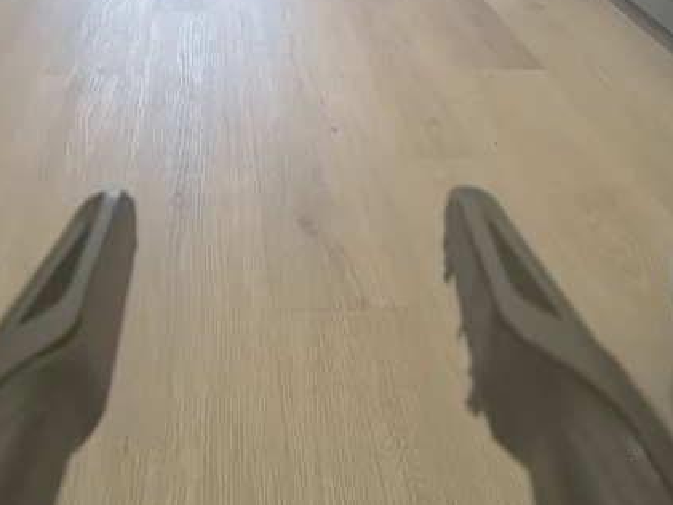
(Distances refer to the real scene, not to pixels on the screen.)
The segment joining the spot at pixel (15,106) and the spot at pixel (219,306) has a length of 0.58 meters.
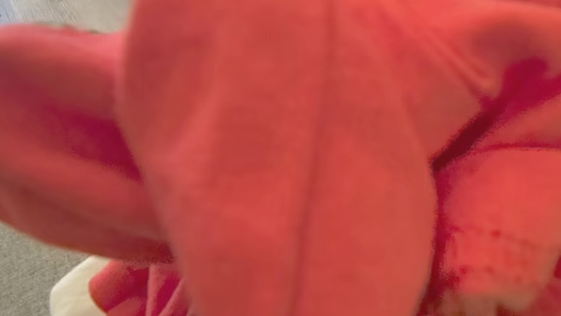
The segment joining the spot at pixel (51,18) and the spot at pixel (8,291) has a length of 0.78 meters.
